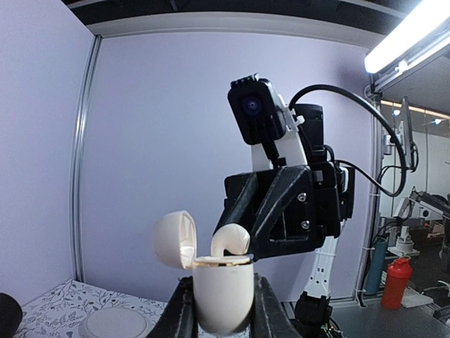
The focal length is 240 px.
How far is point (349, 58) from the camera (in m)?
0.716
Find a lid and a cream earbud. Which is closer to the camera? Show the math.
Lid: at (110, 322), depth ≈ 47.4 cm
Cream earbud: at (232, 237), depth ≈ 11.2 cm
Compare the depths: 11.2 < 47.4
Closer to the camera: cream earbud
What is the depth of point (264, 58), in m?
0.736
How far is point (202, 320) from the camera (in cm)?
7.0
